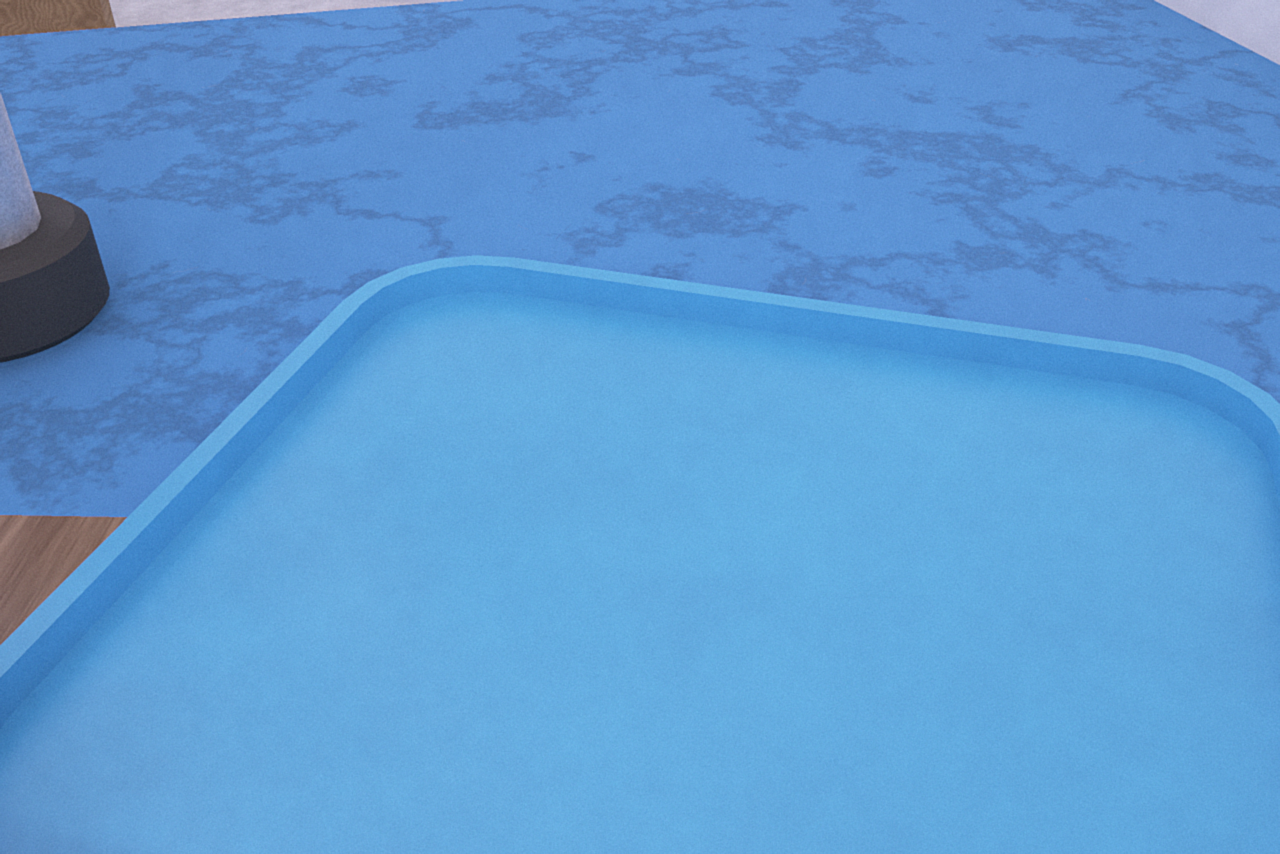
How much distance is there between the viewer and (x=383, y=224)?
50.1cm

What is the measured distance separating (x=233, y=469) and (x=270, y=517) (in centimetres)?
2.6

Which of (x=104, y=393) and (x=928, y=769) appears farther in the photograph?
(x=104, y=393)

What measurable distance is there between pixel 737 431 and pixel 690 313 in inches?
2.69

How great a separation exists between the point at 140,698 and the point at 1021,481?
24.4 centimetres

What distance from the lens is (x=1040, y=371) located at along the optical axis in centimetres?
40.2

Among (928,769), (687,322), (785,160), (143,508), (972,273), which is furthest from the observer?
(785,160)

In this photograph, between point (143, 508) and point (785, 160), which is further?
point (785, 160)

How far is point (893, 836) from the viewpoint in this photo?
0.844 feet

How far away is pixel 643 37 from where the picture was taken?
690mm

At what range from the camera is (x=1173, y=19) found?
70.8cm

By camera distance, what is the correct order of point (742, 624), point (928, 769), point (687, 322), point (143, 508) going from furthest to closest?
1. point (687, 322)
2. point (143, 508)
3. point (742, 624)
4. point (928, 769)

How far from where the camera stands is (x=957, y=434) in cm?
37.4

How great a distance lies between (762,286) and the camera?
1.496ft

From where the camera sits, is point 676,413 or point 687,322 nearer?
point 676,413

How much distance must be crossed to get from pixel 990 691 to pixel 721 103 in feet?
1.283

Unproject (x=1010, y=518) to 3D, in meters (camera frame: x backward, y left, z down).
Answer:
(-0.341, -0.104, 0.026)

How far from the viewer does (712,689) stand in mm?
291

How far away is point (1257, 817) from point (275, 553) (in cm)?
24.8

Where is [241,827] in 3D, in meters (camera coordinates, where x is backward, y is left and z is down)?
(-0.261, 0.085, 0.086)

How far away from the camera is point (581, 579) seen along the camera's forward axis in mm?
322

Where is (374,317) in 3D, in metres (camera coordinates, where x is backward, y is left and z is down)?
(-0.429, 0.094, -0.039)

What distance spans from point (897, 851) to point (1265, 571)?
0.141 m
